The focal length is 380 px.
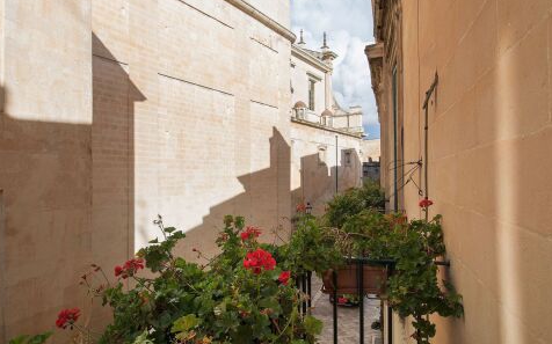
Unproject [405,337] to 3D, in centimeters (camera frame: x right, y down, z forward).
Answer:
(156, 201, 475)

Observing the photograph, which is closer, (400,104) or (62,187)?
(62,187)

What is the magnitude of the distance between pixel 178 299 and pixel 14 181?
349 cm

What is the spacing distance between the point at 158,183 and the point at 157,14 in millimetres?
4215

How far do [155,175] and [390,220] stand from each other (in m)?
6.73

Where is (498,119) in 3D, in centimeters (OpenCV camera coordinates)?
(91, -21, 161)

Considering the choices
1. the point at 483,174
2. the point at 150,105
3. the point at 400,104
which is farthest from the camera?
the point at 150,105

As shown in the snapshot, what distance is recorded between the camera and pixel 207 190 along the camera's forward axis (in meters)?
11.0

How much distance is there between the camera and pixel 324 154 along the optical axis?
2439cm

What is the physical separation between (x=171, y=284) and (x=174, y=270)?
107 mm

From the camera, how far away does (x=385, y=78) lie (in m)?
10.4

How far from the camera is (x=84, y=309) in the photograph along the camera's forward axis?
5683 millimetres

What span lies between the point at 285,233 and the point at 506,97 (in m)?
13.8

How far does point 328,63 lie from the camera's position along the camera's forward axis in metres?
31.3

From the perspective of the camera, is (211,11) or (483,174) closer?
(483,174)

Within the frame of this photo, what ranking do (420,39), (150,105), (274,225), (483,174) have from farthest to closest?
(274,225) → (150,105) → (420,39) → (483,174)

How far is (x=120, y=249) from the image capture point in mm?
8168

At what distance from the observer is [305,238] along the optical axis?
279 centimetres

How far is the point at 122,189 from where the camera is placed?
825cm

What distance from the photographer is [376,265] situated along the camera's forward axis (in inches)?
113

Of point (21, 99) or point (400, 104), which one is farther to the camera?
point (400, 104)

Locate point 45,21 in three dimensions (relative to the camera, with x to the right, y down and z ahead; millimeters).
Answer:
(-2967, -1942, 4784)

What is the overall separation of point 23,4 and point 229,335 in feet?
15.7
